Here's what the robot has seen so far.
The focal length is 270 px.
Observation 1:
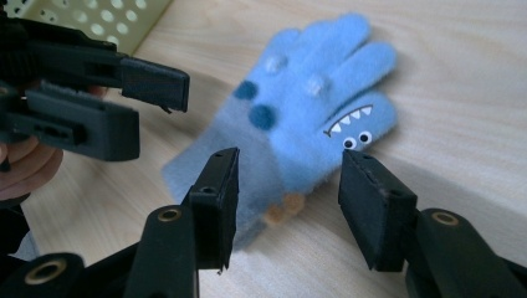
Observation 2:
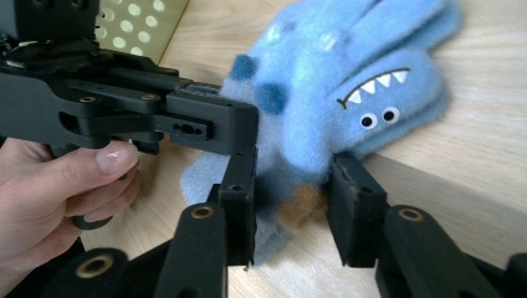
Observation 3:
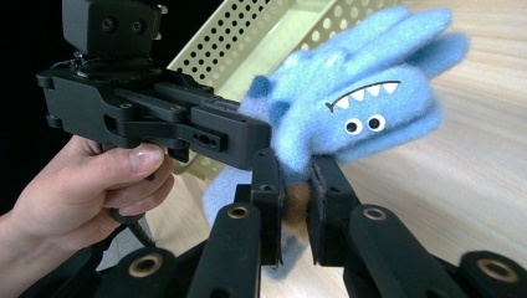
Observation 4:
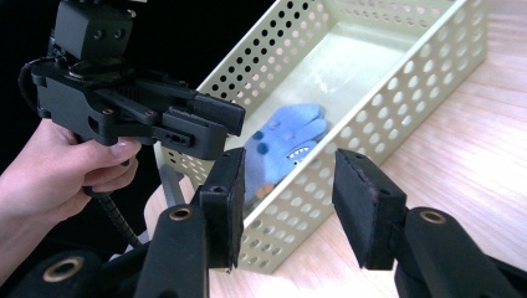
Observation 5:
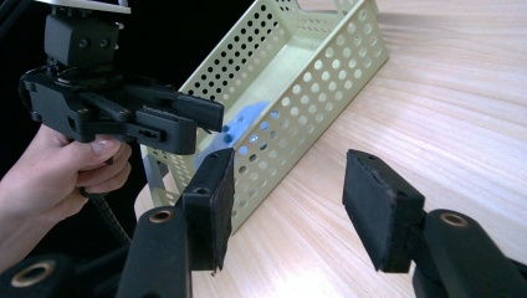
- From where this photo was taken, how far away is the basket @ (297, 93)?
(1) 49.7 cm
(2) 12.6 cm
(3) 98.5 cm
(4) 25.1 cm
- (4)
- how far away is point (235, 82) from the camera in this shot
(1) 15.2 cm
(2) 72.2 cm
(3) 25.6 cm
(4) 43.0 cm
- (4)
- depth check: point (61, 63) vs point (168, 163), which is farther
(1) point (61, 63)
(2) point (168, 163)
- (2)
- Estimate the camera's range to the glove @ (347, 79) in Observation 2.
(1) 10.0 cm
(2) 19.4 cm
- (1)
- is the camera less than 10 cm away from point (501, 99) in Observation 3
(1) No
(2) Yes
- (1)
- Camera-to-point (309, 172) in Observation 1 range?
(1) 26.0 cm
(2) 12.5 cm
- (2)
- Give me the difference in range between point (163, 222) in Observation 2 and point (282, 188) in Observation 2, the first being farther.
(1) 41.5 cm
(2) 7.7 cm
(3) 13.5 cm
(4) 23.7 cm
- (2)
